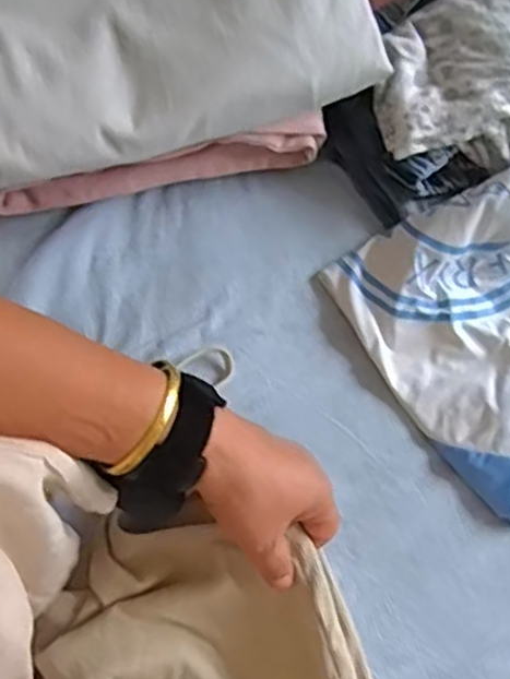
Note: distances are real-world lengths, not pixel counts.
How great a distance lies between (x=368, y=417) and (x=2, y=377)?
28.5cm

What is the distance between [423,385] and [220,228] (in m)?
0.186

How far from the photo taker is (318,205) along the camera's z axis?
0.564 metres

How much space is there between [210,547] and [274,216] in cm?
24.7

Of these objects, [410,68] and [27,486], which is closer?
[27,486]

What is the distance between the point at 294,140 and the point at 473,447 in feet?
0.815

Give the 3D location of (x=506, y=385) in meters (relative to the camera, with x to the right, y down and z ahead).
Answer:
(0.170, 0.031, 0.515)

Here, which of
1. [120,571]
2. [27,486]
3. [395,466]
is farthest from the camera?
[395,466]

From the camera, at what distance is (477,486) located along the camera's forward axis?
1.666ft

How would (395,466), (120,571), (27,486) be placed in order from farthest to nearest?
(395,466) > (120,571) > (27,486)

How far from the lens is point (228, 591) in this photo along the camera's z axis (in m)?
0.450

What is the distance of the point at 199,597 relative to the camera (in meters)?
0.455

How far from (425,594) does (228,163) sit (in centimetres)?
33.2

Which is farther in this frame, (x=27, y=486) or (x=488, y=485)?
(x=488, y=485)

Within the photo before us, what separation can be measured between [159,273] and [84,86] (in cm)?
13.9

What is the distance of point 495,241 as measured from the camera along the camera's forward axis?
0.530 metres

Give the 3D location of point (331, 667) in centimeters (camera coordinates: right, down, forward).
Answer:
(4.4, 19.1, 43.9)

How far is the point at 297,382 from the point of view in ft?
1.750

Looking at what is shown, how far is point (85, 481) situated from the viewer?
373 millimetres

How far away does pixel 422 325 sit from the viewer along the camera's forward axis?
0.543m

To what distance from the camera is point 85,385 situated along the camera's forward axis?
0.340 meters

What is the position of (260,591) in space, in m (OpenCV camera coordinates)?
(0.003, 0.151, 0.449)

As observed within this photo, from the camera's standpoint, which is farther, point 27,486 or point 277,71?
point 277,71
